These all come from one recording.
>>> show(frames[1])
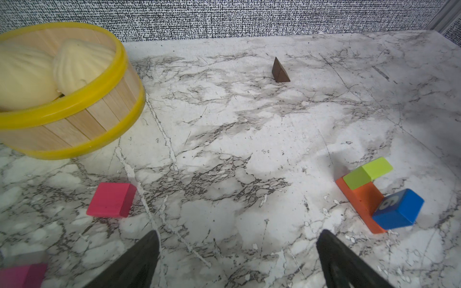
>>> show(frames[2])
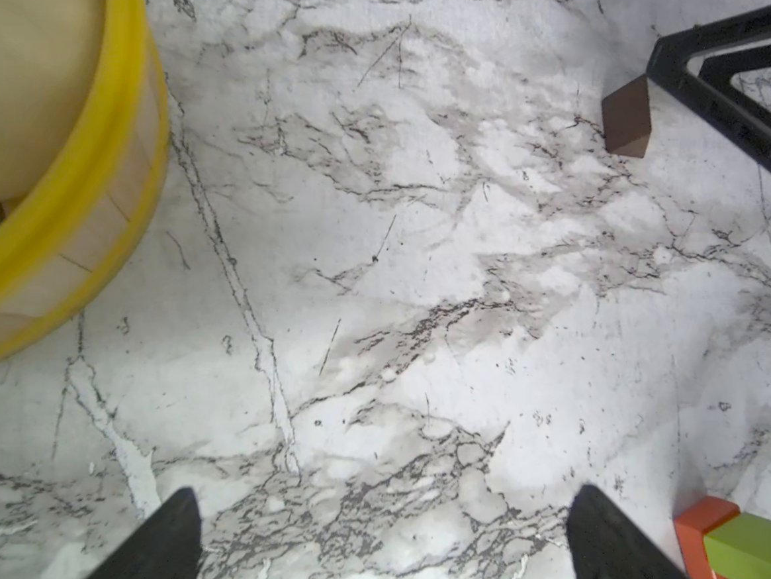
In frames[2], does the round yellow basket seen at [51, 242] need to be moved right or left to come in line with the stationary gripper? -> right
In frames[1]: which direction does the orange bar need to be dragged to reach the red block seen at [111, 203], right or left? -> left
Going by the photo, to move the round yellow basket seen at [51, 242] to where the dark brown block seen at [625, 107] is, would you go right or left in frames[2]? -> right
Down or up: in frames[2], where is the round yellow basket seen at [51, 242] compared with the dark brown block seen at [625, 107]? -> down
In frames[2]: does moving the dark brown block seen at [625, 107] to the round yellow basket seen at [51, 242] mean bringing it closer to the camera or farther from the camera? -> closer
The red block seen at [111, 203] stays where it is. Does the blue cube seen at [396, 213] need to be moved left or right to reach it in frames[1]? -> left
